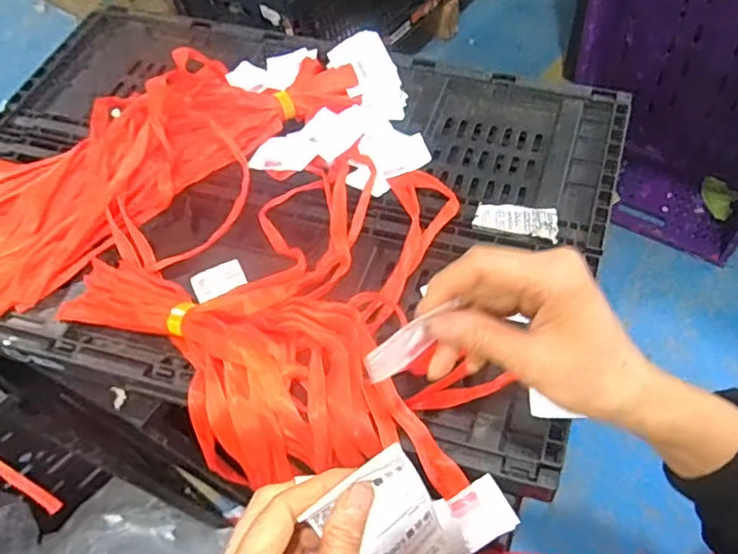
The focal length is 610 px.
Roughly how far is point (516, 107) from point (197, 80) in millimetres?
295

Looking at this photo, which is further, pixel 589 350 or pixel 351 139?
pixel 351 139

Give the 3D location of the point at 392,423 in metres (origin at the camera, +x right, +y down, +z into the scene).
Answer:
(0.019, 0.102, 0.421)

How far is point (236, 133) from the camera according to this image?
57.6 centimetres

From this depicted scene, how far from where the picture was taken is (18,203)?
1.935ft

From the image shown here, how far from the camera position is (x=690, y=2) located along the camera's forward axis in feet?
3.24

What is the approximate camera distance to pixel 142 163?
552mm

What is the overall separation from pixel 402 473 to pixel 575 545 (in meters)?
0.78

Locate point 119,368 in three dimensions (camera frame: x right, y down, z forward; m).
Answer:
(-0.181, 0.070, 0.492)

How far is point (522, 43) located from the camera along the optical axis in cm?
152.9

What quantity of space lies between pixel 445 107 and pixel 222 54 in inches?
9.81

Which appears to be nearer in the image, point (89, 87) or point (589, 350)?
point (589, 350)

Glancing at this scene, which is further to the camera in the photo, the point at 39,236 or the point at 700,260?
the point at 700,260

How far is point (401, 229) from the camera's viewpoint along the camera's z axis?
20.42 inches

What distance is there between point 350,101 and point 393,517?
0.40m

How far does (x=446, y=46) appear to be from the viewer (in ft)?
5.22

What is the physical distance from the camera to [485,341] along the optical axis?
315mm

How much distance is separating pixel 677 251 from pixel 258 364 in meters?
1.02

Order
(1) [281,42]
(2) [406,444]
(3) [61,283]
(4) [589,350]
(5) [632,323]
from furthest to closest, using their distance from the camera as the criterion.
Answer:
(5) [632,323]
(1) [281,42]
(3) [61,283]
(2) [406,444]
(4) [589,350]

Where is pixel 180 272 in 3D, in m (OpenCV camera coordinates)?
(-0.152, -0.002, 0.542)

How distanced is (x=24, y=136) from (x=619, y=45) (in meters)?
1.00

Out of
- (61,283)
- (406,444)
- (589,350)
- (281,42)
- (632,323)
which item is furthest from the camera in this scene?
(632,323)

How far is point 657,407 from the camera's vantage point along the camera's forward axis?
0.30 meters
